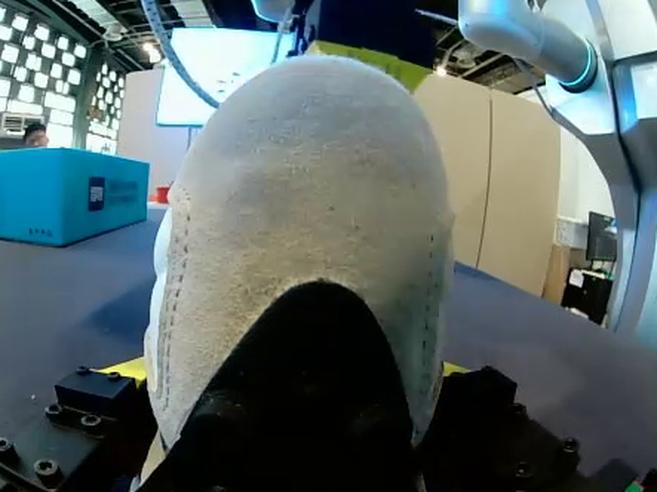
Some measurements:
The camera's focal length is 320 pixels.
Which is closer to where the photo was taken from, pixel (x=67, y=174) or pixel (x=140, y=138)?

Pixel (x=67, y=174).

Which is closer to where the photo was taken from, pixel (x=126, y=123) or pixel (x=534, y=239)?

Pixel (x=126, y=123).

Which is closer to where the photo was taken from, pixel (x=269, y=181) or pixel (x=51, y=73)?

Pixel (x=269, y=181).

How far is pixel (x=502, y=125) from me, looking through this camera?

Approx. 7.2 feet.

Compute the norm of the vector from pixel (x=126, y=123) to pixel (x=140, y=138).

Approx. 0.7 feet.

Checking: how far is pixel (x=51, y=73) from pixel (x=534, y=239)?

Approx. 24.5 feet.

